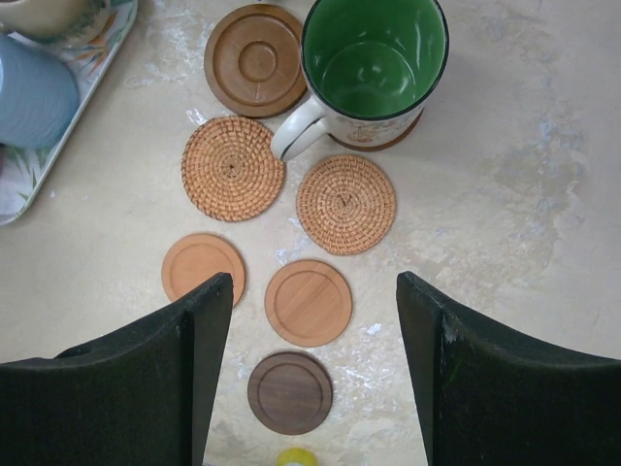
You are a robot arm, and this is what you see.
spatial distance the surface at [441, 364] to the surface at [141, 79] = 41.8 cm
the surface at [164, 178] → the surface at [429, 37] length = 28.5 cm
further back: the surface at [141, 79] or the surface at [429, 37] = the surface at [141, 79]
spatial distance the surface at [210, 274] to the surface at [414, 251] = 21.1 cm
